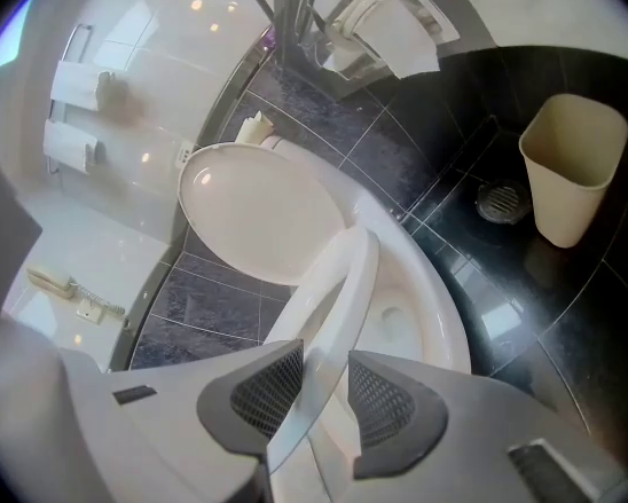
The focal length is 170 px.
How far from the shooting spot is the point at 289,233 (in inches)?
17.83

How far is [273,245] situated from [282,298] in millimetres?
474

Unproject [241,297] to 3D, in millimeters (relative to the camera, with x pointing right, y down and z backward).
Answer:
(-325, 200, -728)

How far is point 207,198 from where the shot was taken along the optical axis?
0.415 m

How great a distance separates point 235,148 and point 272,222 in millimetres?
197

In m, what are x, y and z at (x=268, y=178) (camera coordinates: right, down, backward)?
(-0.106, -0.170, -0.384)

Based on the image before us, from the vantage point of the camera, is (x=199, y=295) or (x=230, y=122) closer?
(x=230, y=122)

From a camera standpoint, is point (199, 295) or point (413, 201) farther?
point (413, 201)

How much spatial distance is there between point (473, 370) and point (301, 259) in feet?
2.028

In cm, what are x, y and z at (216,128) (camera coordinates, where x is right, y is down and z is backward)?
(-31.8, -39.4, -46.0)

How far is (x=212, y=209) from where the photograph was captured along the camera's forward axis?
42.9cm

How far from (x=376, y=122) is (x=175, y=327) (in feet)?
3.204

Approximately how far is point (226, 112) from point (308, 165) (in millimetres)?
355

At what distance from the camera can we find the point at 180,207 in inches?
23.19

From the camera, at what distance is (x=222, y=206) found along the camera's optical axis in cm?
42.6

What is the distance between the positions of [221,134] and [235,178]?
24.7 centimetres

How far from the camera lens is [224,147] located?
1.116 ft

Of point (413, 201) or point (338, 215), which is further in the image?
point (413, 201)

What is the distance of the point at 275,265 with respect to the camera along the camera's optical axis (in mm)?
506

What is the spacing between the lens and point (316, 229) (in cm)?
44.0

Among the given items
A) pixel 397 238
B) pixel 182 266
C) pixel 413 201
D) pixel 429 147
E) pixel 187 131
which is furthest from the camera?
pixel 413 201

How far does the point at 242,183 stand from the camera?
39.4cm

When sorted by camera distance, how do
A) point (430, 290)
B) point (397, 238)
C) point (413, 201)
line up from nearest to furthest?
point (430, 290), point (397, 238), point (413, 201)
